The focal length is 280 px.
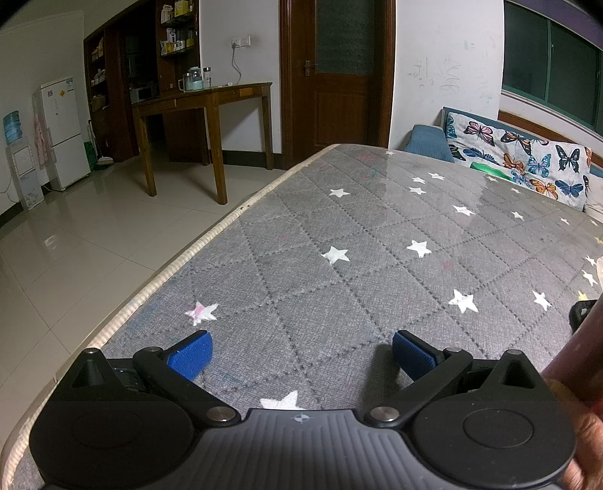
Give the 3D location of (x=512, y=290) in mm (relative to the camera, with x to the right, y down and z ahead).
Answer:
(177, 22, 187)

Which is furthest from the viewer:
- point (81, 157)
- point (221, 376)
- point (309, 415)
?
point (81, 157)

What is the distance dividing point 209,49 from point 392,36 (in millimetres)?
1610

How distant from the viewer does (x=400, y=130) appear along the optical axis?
5.926 ft

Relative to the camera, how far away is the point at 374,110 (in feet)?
6.514

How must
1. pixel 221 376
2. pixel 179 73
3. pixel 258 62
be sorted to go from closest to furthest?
1. pixel 221 376
2. pixel 258 62
3. pixel 179 73

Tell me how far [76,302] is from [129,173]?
7.180 ft

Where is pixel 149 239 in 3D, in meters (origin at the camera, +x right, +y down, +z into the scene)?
(-0.949, -0.155, 1.538)

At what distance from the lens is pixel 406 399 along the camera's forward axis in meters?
0.067

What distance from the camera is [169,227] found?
5.403 ft

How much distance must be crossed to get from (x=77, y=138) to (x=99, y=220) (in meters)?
2.071

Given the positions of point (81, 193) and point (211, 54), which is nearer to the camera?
point (211, 54)

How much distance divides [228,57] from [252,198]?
2.428 m

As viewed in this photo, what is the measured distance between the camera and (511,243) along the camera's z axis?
246 mm

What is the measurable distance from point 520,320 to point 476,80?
2.036 m

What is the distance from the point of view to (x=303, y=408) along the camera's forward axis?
127 mm

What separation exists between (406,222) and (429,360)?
197 millimetres

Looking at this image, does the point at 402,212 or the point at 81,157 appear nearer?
the point at 402,212

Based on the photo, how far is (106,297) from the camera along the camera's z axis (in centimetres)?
114.8

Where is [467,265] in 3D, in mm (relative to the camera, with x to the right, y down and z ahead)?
(144, 0, 215)

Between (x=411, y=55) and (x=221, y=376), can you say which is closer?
(x=221, y=376)

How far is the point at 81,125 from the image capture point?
2701 millimetres

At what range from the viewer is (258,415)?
6.2 centimetres
